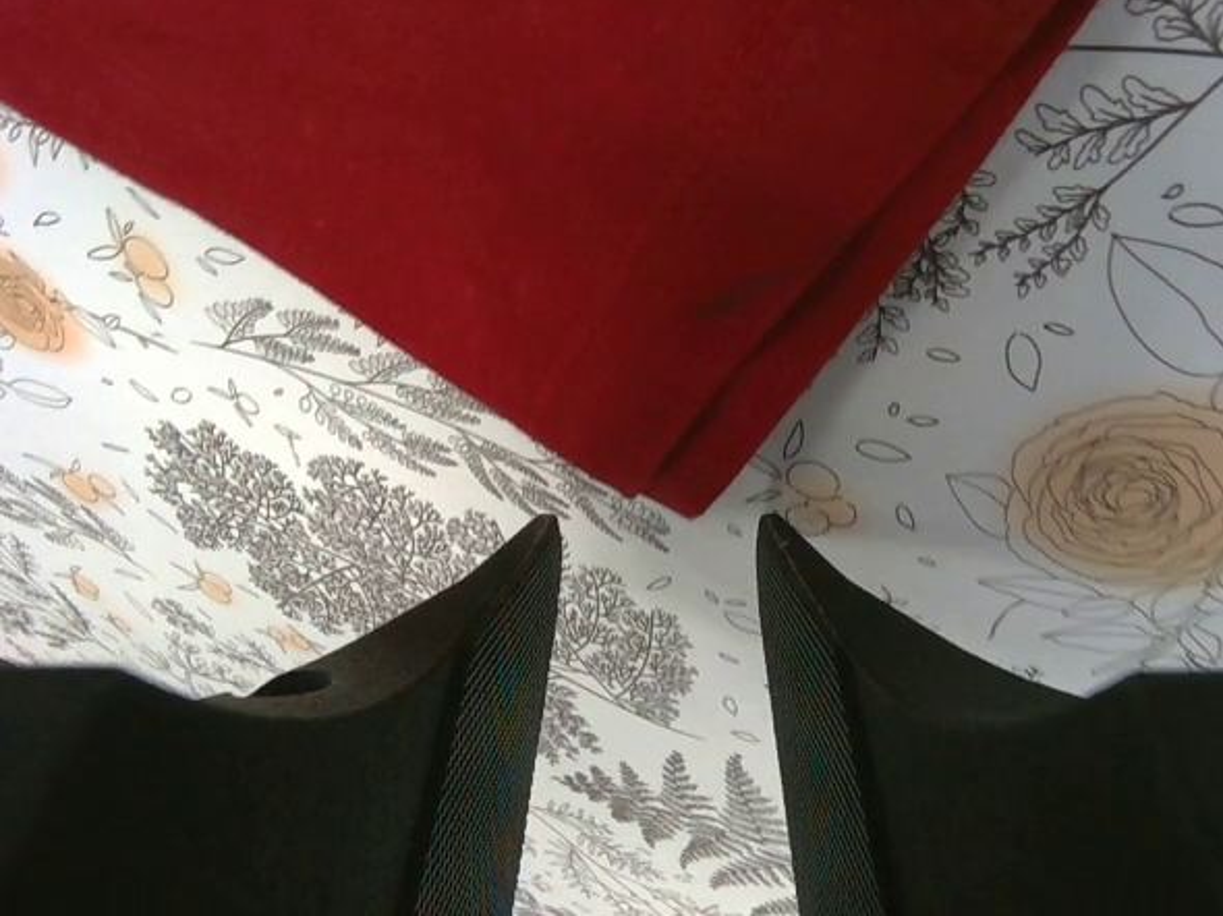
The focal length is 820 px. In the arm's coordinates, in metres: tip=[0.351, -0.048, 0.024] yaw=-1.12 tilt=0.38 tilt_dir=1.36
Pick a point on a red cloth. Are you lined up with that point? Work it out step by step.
Red cloth: at (614, 168)
Where the gripper would land: (664, 515)
Gap right in the image ≈ -0.008 m
Gap up in the image ≈ 0.064 m
Image right, in the arm's axes = (cos(yaw), sin(yaw)) = (cos(-1.12), sin(-1.12)) = (0.436, -0.900)
Image up, in the arm's axes = (-sin(yaw), cos(yaw)) = (0.900, 0.436)
Move = gap right × image right + gap up × image up = -0.008 × (0.436, -0.900) + 0.064 × (0.900, 0.436) = (0.054, 0.035) m
New position = tip + move = (0.351, -0.048) + (0.054, 0.035) = (0.405, -0.013) m
Distance to move = √(0.054² + 0.035²) = 0.064 m
Lined up (within 0.02 m)? 0.064 ≥ 0.02, so no
